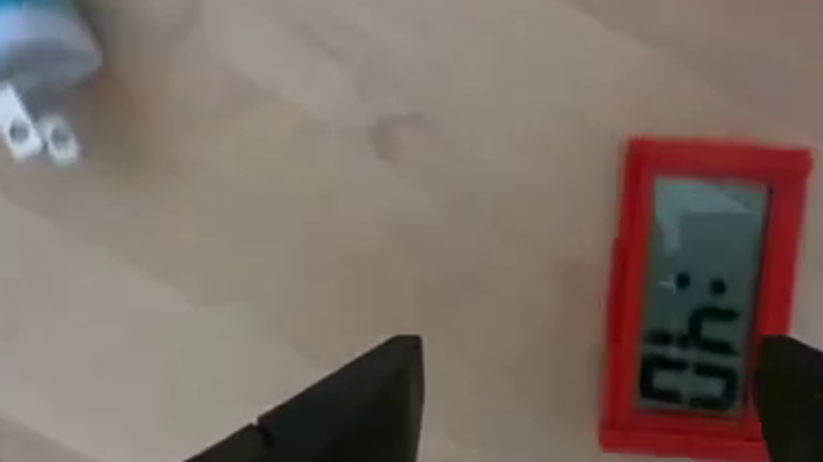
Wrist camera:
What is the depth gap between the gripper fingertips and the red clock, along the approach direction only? About 3.5 centimeters.
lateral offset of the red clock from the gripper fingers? Right: 2.7 centimeters.
